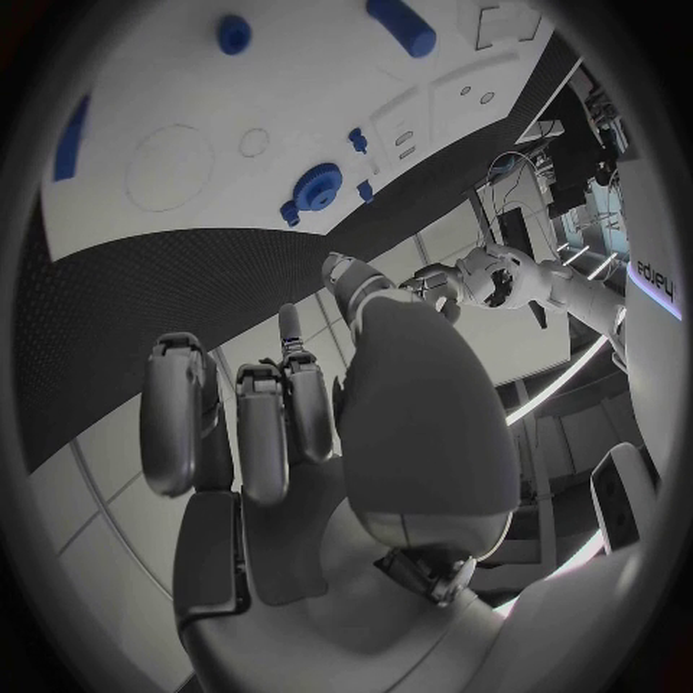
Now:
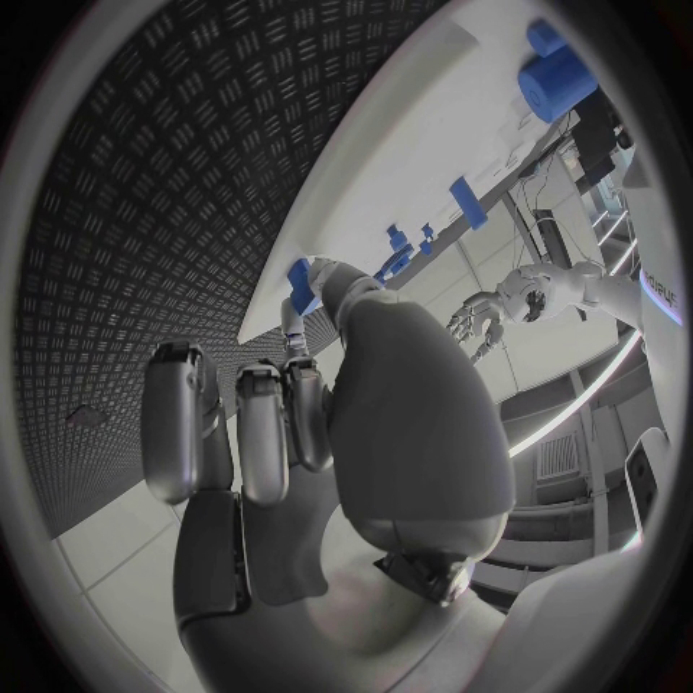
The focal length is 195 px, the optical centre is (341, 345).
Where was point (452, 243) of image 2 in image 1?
[411, 235]
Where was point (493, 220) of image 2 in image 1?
[455, 221]
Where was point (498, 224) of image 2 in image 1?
[460, 226]
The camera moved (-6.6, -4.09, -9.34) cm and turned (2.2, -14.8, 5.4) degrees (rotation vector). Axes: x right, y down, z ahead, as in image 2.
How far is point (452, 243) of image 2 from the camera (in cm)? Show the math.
Same point in image 1: (411, 235)
Lens distortion: too large to triangulate
Depth by eye: about 127.4 cm
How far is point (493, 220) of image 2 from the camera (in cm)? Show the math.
Same point in image 1: (455, 221)
Lens distortion: too large to triangulate
Depth by eye: about 102.4 cm
